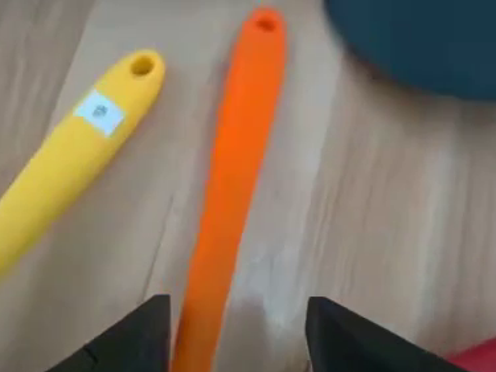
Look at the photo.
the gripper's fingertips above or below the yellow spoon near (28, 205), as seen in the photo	below
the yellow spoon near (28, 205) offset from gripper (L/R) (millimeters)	left 55
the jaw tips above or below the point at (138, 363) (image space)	above
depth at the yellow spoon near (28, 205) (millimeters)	111
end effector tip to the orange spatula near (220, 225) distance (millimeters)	28
